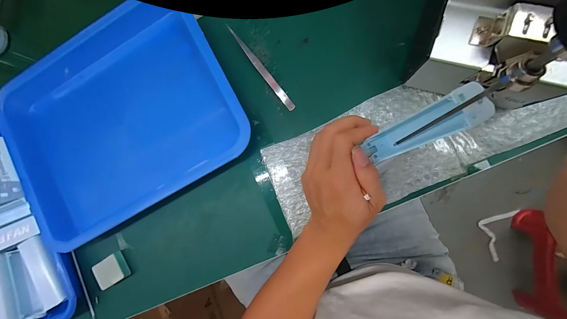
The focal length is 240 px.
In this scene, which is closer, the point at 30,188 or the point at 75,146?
the point at 30,188

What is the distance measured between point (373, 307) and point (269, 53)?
351mm

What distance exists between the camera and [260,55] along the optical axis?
0.33 metres

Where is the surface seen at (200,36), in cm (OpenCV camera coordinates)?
(-10.7, -15.8, 30.8)

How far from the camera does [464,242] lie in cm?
95.7

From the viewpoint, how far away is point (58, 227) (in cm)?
34.3

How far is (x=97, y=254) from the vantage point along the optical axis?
0.34 metres

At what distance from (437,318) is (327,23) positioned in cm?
36.8

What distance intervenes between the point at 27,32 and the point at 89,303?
18.92 inches

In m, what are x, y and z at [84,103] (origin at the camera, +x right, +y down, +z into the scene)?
(-0.334, -0.095, 0.402)

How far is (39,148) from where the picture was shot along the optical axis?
36.7cm

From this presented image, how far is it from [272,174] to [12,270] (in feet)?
1.27

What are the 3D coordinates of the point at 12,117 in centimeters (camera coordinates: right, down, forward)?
(-39.8, -6.2, 35.1)

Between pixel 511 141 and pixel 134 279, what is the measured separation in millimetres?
510

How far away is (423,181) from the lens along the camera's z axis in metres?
0.29

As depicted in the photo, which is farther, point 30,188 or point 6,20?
point 6,20

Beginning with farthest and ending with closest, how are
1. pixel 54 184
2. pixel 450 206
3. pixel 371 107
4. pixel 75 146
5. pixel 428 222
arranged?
pixel 450 206 > pixel 428 222 > pixel 75 146 > pixel 54 184 > pixel 371 107

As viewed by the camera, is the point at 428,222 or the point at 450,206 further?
the point at 450,206

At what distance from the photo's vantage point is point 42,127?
37.2 cm

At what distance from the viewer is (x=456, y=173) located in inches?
11.10

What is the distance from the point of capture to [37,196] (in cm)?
34.0

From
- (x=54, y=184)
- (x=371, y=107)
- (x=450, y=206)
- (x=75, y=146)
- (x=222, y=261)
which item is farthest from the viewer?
(x=450, y=206)

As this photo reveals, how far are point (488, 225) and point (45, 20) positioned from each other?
139.3 cm
